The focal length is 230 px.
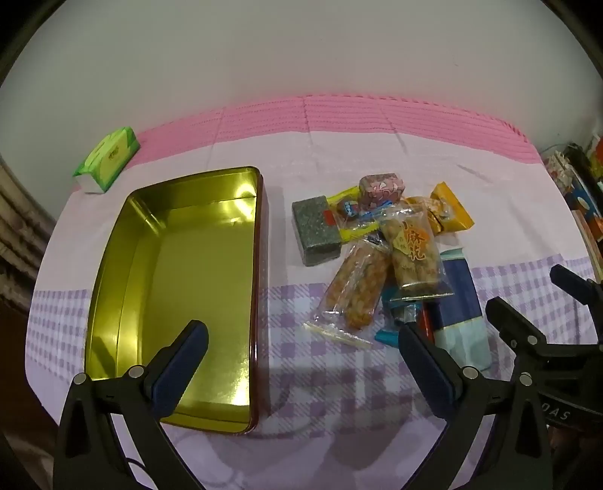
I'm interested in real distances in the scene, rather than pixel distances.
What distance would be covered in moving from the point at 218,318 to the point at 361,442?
16.6 centimetres

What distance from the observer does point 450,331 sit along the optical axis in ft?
0.497

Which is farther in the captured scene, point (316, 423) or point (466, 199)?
point (466, 199)

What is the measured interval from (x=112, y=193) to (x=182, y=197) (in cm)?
20.8

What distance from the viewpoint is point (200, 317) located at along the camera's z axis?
0.648ft

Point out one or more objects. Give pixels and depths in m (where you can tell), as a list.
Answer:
- green tissue pack (107,160)
- cloth (339,158): 0.290 m
- open gold-lined toffee tin (188,282): 0.215 m

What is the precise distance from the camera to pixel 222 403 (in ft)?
0.523

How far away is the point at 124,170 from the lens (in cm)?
33.4

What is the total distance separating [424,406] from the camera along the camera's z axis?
0.146 metres

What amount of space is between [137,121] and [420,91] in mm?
644

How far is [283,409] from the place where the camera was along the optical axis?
15.6 centimetres

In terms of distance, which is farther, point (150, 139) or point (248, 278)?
point (150, 139)

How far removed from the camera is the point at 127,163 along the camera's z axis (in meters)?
0.345

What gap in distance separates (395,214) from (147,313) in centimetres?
26.8

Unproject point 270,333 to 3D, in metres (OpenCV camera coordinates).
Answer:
(-0.027, 0.065, 0.188)

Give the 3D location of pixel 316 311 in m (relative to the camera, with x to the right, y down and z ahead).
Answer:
(0.012, 0.047, 0.195)

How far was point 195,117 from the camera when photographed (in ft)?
1.287

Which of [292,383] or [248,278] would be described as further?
[248,278]
